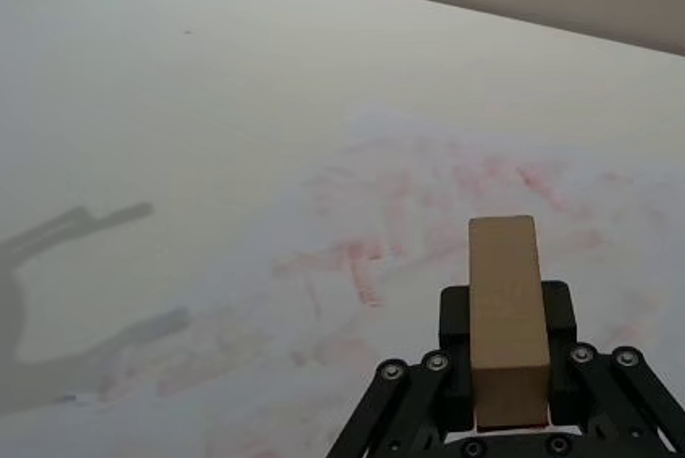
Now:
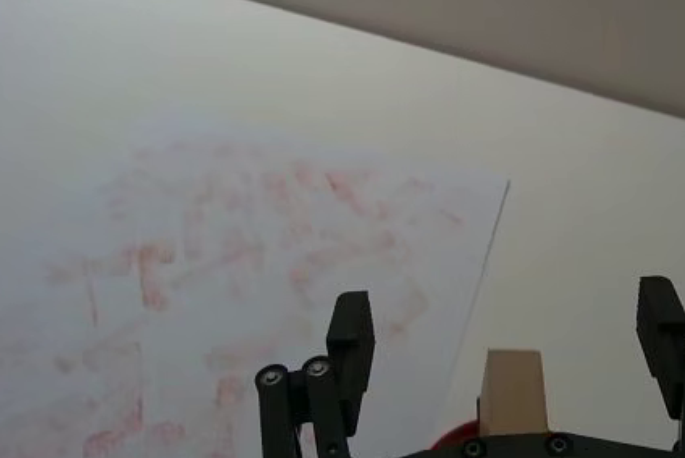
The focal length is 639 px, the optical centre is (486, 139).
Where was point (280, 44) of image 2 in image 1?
[451, 39]
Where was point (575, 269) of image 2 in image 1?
out of view
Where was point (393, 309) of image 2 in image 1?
[610, 312]
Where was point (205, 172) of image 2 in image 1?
[399, 168]
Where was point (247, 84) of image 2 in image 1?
[426, 81]
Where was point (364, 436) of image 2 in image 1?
hidden
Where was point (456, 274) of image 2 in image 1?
[671, 274]
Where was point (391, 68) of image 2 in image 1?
[566, 59]
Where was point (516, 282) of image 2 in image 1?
out of view
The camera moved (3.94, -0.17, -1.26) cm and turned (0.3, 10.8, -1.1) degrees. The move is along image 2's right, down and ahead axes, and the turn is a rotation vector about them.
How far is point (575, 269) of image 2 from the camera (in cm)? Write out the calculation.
Match in image 1: out of view, so can't triangulate
Depth by eye ≈ 30.3 cm
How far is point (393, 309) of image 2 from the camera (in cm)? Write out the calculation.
Match in image 1: (610, 312)
Lens distortion: small
With the camera's turn undone = (610, 312) rotated by (-0.3, -10.8, 1.1) degrees = (485, 314)
Shift in x = 485 − 393 = 92 px
Pixels from centre = 485 − 486 = -1 px
Depth = (focal length × move right − pixels from centre × move ahead) / shift = (639 × 3.94 − (-1) × (-1.26)) / 92 = (2517.66 − 1.26) / 92 = 2516.4 / 92 = 27.4 cm
